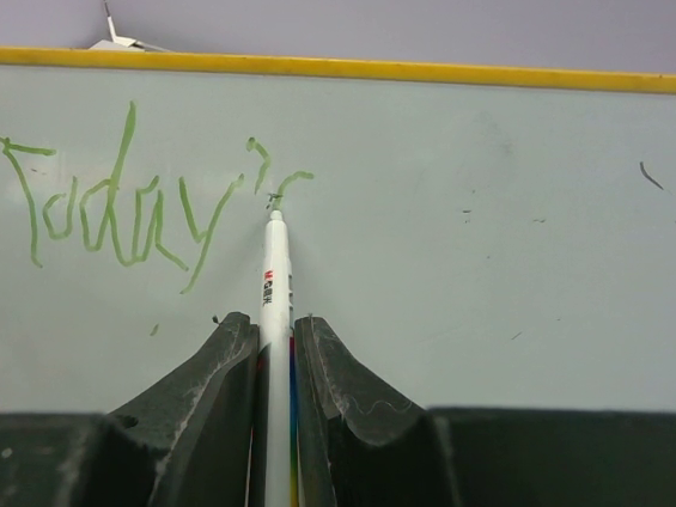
Camera-wise, point (440, 371) or point (641, 127), which is closer?
Answer: point (641, 127)
distance from point (553, 279) to point (30, 96)?
Answer: around 8.2 in
Guess how far point (586, 372) is from the lens.
Answer: around 8.7 in
What's the depth to point (553, 279)?
Answer: around 8.1 in
Point (30, 96) — depth?
Answer: around 7.2 in
Camera-to-point (310, 273) range?
Answer: around 8.1 in
How far from the camera would you say point (308, 188) is?
Answer: around 7.7 in
How long would a straight line from point (308, 188) to point (641, 127) be?
Answer: around 4.6 in
